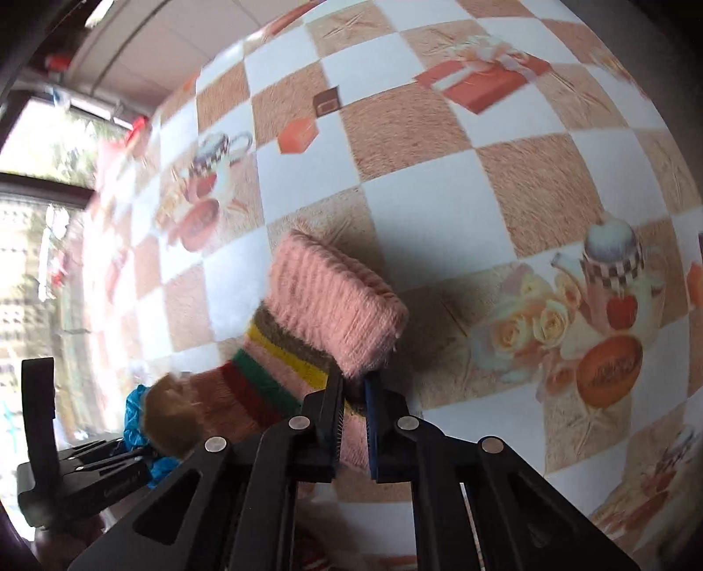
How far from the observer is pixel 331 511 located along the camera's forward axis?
0.162m

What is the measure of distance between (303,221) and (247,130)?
0.361 ft

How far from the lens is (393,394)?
0.097 meters

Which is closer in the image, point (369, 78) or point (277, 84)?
point (369, 78)

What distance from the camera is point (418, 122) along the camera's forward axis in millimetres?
140

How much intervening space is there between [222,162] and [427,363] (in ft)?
0.727

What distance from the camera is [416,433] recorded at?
0.234 feet

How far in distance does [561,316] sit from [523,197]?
6.9 centimetres

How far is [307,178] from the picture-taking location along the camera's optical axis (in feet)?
0.539

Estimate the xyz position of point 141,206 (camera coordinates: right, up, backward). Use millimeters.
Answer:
(-256, 112, -237)

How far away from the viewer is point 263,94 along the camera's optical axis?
0.176 metres

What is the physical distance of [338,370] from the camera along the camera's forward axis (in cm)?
11.4

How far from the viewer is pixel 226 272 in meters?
0.188

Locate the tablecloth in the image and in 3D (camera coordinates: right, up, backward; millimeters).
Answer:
[440, 176], at (49, 71, -138)

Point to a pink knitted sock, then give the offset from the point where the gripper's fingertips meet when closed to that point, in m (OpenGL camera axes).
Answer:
(325,303), offset (-0.014, 0.035, 0.003)

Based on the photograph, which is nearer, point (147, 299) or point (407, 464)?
point (407, 464)

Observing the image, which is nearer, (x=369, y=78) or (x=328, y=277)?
(x=328, y=277)

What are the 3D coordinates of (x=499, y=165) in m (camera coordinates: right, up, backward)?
(0.084, 0.077, -0.125)

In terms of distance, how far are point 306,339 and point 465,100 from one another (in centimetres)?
17.8
